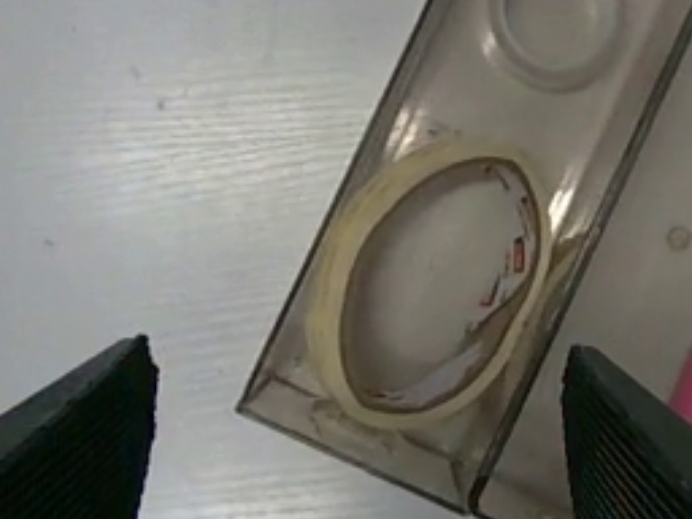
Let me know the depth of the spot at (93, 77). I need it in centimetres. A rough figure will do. 39
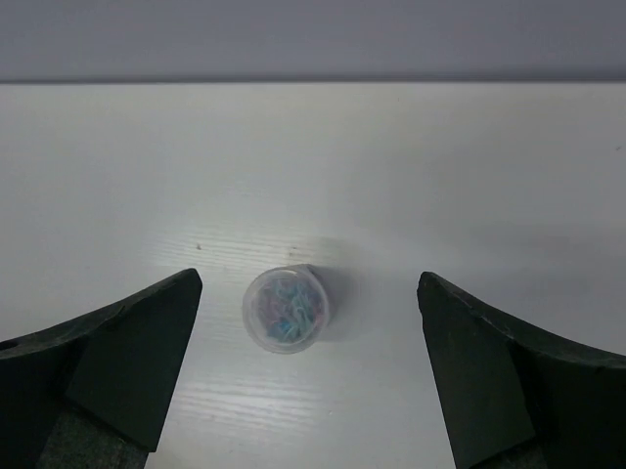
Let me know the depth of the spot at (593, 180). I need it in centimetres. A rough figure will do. 28
